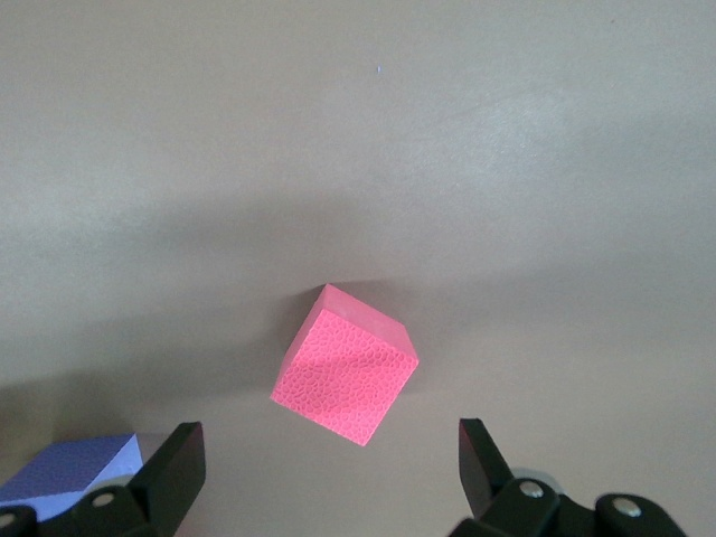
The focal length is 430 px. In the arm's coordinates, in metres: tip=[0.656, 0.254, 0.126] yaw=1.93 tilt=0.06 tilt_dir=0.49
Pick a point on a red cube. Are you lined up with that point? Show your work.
Red cube: pixel (345, 378)
Spot straight below the gripper: (338, 359)
Offset right in the image ~ 0.004 m
Offset up in the image ~ -0.011 m
Image right, in the arm's axes = (cos(yaw), sin(yaw)) = (cos(1.93), sin(1.93)) = (-0.352, 0.936)
Image up, in the arm's axes = (-sin(yaw), cos(yaw)) = (-0.936, -0.352)
Move = offset right * image right + offset up * image up = 0.004 * (-0.352, 0.936) + (-0.011) * (-0.936, -0.352) = (0.009, 0.008) m
Goal = tip + move = (0.656, 0.254) + (0.009, 0.008) = (0.665, 0.262) m
Distance to move = sqrt(0.009**2 + 0.008**2) = 0.012 m
Lined up (within 0.02 m)? 0.012 < 0.02, so yes
